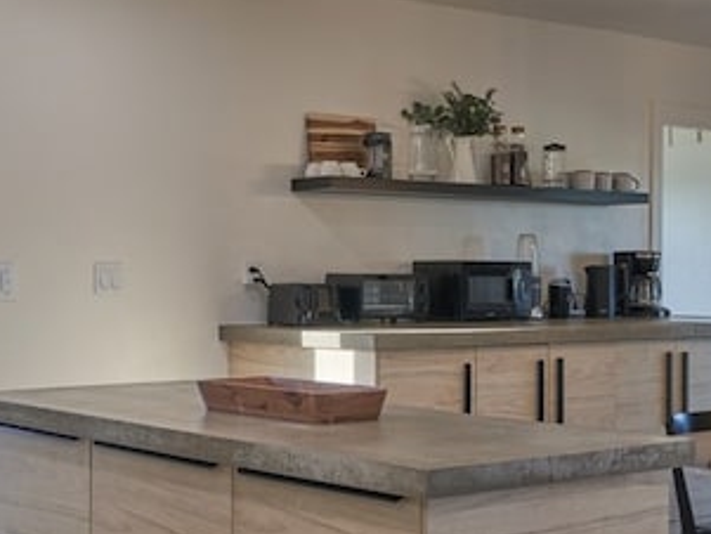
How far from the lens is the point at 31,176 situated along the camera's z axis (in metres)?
5.02

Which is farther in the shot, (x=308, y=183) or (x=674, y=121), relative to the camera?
(x=674, y=121)

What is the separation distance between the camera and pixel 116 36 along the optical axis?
521 centimetres

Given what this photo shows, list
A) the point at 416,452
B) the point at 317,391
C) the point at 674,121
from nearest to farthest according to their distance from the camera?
the point at 416,452
the point at 317,391
the point at 674,121

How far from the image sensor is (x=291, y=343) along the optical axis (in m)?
5.24

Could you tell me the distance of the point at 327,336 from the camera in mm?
5070

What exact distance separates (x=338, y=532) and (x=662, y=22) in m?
4.69

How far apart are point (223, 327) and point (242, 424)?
2634 mm

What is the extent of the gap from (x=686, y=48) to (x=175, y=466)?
5.02 m

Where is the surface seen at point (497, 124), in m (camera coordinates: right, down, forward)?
(0.63, -0.63, 6.18)

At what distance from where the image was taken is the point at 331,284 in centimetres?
560

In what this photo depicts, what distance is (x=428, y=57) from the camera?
6.14 m

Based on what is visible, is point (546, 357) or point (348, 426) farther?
point (546, 357)

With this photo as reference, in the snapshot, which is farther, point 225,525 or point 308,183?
point 308,183

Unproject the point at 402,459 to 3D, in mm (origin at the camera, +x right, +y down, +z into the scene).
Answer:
(77, 312, 2264)

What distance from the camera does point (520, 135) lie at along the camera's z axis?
631 centimetres

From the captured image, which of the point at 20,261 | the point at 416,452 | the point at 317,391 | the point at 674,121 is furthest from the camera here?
the point at 674,121

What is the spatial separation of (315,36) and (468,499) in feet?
12.4

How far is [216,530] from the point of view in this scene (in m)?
2.74

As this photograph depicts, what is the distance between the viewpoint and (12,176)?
196 inches

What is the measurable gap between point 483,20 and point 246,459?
410cm

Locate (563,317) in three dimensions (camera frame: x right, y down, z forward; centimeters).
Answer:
(96, 23, 642)

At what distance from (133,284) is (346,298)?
0.85 metres
